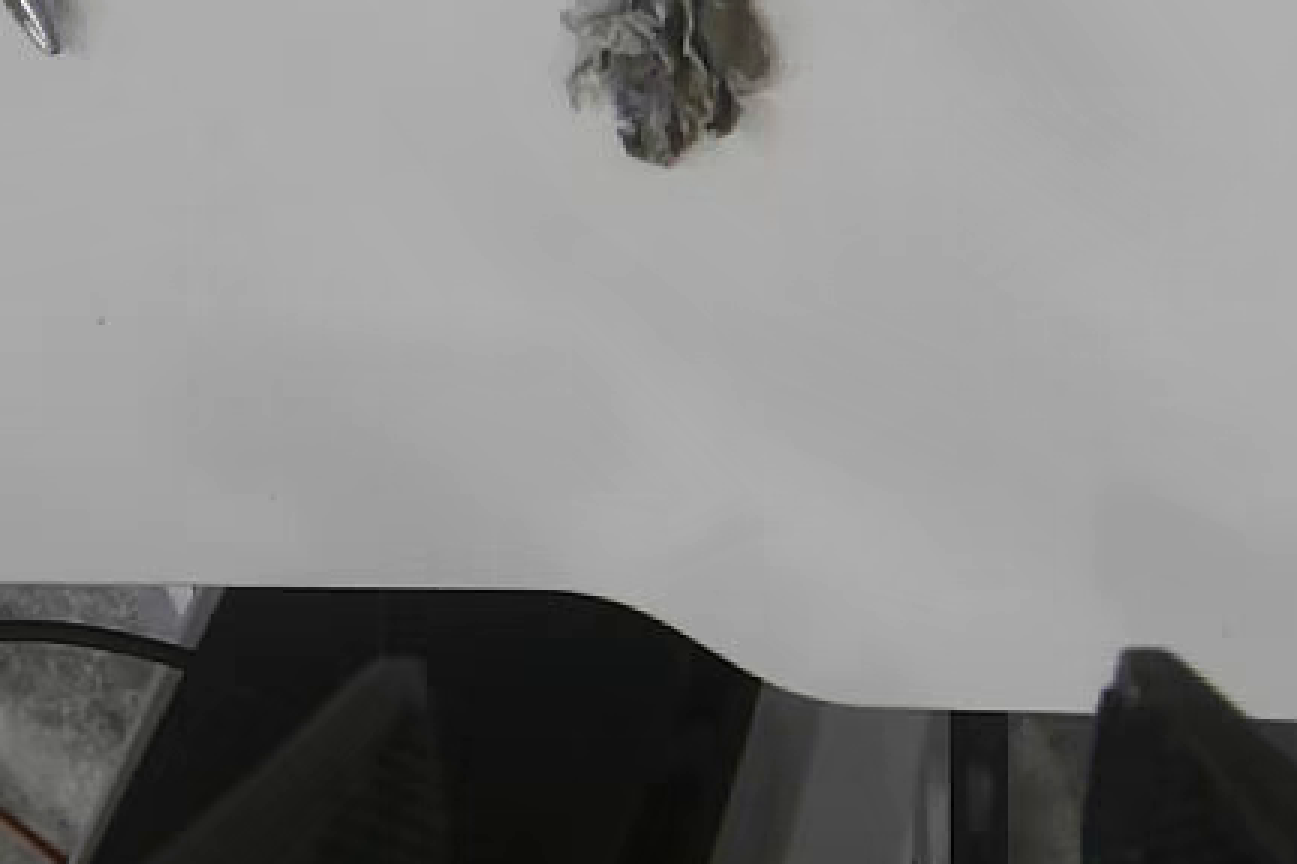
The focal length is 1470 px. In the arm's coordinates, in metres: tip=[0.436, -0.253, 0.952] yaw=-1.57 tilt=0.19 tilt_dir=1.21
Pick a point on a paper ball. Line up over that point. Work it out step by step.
Paper ball: at (666, 40)
Spot straight below the gripper: (895, 221)
Offset right in the picture ≈ -0.038 m
Offset up in the picture ≈ 0.034 m
Picture right, in the arm's axes = (cos(yaw), sin(yaw)) = (cos(-1.57), sin(-1.57)) = (0.001, -1.000)
Picture up, in the arm's axes = (-sin(yaw), cos(yaw)) = (1.000, 0.001)
Move = offset right · picture right + offset up · picture up = -0.038 · (0.001, -1.000) + 0.034 · (1.000, 0.001) = (0.034, 0.038) m
New position = tip + move = (0.436, -0.253) + (0.034, 0.038) = (0.470, -0.215) m
Length of the move = √(0.034² + 0.038²) = 0.051 m
Lined up already (within 0.02 m)? 0.051 ≥ 0.02, so no
